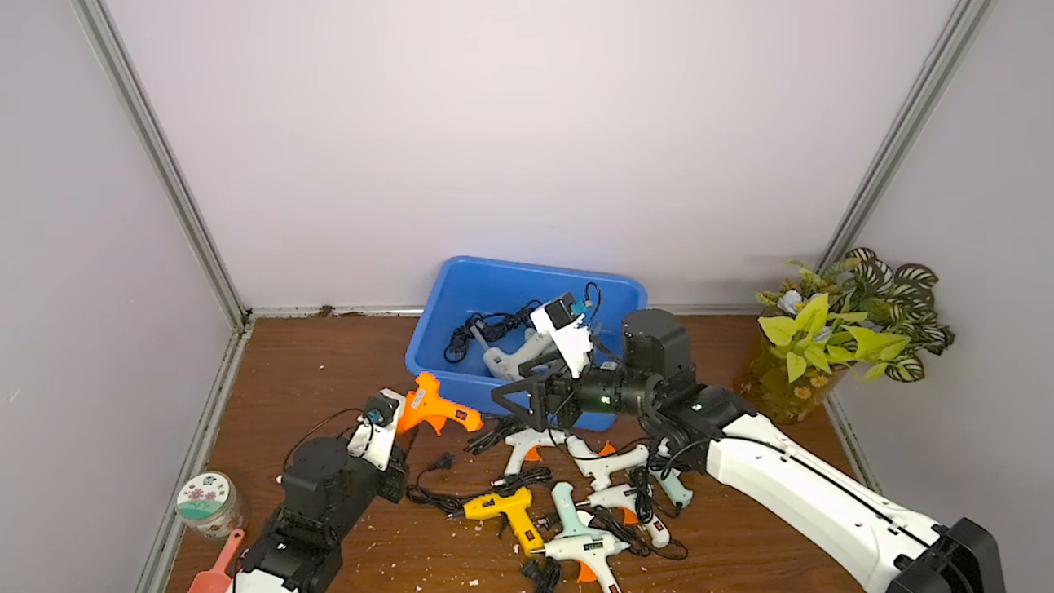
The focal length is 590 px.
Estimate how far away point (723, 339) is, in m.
1.23
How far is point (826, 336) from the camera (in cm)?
91.8
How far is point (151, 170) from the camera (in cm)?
98.2
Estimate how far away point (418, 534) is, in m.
0.94
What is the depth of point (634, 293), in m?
1.12
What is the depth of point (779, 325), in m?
0.88
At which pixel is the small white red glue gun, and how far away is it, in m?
(624, 498), 0.941 m
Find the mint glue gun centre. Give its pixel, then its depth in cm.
(571, 524), 91.3 cm
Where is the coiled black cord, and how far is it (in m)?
(544, 572), 0.870 m
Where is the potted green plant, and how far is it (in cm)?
(830, 324), 95.5 cm
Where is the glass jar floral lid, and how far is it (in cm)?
(209, 502), 88.1 cm
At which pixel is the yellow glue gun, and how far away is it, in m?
(515, 503), 0.942 m
